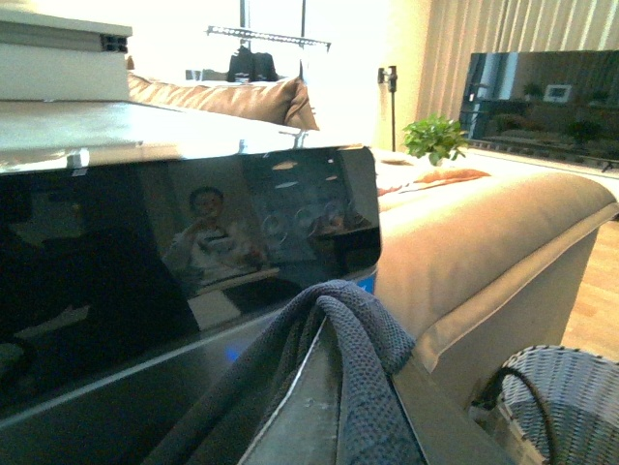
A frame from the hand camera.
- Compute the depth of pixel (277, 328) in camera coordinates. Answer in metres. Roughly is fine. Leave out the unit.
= 0.10
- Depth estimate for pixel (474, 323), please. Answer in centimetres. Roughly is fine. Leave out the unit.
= 55
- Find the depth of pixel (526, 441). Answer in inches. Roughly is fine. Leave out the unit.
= 22
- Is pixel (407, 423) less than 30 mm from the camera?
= No.
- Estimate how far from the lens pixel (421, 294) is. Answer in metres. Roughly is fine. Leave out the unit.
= 0.49
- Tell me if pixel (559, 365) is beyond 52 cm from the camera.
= Yes.
